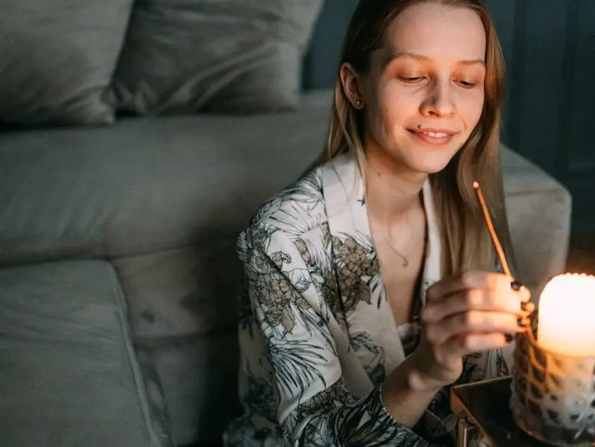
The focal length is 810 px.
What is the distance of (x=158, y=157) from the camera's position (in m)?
1.58

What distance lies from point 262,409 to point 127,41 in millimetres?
1009

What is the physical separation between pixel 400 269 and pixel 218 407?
49cm

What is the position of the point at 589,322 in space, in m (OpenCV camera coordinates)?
(0.24, 0.08, 0.66)

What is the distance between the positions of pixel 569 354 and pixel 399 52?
51 centimetres

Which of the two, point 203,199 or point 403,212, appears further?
point 203,199

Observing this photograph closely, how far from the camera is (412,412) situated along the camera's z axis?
35.7 inches

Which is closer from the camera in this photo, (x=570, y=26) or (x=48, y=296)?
(x=48, y=296)

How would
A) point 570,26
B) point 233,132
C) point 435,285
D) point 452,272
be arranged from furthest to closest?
point 570,26 > point 233,132 > point 452,272 > point 435,285

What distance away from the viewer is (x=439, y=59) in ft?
3.39

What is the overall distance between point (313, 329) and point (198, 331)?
43 cm

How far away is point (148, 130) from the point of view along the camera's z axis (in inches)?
69.3

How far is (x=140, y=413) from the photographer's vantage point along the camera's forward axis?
952mm

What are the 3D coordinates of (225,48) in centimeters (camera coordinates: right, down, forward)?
(-16, -40, 186)

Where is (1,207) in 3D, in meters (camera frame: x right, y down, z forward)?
(-0.53, -0.03, 1.44)

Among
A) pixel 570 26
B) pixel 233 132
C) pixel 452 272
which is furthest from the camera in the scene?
pixel 570 26

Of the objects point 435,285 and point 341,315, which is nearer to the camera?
point 435,285

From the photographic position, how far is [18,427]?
35.2 inches

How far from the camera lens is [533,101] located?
2.32 m

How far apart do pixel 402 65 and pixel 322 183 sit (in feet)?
0.66

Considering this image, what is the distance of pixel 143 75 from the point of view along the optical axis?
188 centimetres

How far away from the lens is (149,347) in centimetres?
142

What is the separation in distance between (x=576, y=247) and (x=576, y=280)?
175 centimetres
